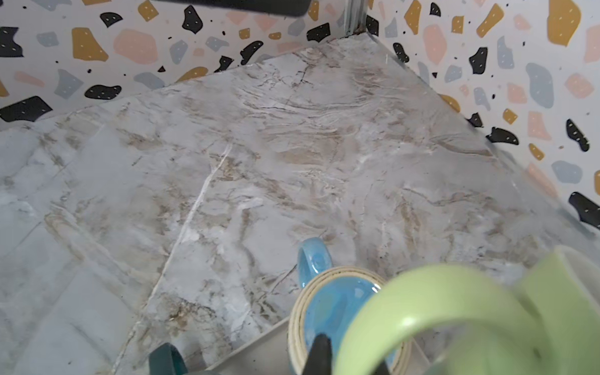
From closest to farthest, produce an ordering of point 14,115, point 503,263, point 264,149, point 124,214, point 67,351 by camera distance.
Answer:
point 67,351, point 503,263, point 124,214, point 264,149, point 14,115

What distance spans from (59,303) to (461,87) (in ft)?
1.916

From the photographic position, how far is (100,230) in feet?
1.337

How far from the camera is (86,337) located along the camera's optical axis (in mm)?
347

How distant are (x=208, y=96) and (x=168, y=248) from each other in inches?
9.44

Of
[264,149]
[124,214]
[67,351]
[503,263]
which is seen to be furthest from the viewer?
[264,149]

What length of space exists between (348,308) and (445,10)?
47.8 cm

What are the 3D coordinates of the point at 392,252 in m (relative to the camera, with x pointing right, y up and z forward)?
(0.109, -0.069, 0.389)

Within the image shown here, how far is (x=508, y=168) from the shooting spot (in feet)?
1.514

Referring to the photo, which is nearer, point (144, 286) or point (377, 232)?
point (144, 286)

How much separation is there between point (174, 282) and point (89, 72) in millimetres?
366

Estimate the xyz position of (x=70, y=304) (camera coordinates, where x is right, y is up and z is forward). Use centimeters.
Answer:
(-21.3, -10.1, 36.3)

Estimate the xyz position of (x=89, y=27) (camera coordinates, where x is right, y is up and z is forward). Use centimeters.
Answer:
(-29.5, 21.6, 51.2)

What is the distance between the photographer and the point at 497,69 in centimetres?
46.1

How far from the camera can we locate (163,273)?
379mm

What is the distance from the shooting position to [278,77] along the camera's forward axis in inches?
22.31

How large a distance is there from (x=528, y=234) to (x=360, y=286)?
0.954ft

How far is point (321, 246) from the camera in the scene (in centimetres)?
28.4

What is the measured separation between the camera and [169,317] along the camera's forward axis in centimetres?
35.5

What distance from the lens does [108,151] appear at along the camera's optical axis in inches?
18.58

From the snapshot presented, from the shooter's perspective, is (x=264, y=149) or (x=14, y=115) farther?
(x=14, y=115)

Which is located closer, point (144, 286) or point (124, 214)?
point (144, 286)

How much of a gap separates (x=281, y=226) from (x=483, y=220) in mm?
255
